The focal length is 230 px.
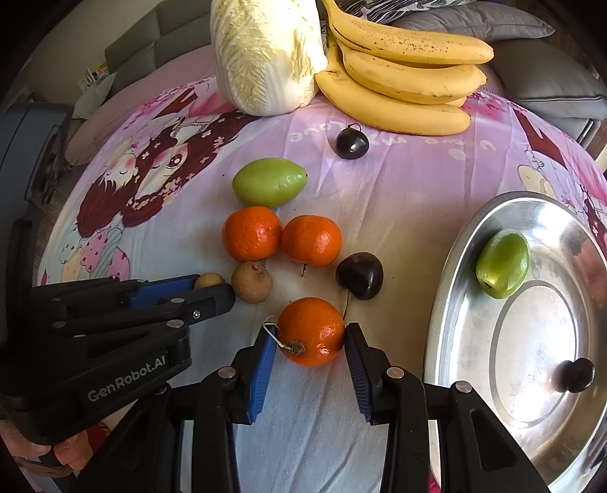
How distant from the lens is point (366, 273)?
129mm

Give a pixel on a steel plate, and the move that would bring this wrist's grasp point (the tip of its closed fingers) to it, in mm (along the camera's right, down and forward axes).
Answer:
(455, 341), offset (89, 9, -14)

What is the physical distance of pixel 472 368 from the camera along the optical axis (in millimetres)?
110

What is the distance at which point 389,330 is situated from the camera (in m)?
0.13

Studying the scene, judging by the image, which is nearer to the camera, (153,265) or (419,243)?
(419,243)

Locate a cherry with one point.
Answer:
[578,375]

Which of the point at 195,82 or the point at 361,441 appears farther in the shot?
the point at 195,82

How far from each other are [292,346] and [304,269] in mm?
54

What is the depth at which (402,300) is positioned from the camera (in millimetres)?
133

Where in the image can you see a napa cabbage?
[265, 57]

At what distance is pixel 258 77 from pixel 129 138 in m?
0.30

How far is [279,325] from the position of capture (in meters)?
0.12

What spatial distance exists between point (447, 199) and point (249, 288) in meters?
0.16

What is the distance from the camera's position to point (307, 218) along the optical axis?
0.446 ft

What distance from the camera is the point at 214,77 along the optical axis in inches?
13.08

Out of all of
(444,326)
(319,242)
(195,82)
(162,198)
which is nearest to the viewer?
(444,326)

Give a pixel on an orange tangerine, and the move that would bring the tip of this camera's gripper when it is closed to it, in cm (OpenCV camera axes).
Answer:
(311, 331), offset (0.1, -0.6, -2.0)

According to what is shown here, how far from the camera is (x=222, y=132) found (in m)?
0.23

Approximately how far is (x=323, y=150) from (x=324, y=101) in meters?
0.09

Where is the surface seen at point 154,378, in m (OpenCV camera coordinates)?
(-0.052, 0.038, 0.060)

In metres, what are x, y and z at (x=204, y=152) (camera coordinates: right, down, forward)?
(-0.116, -0.129, 0.220)

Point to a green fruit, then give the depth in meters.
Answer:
(502, 264), 0.102 meters
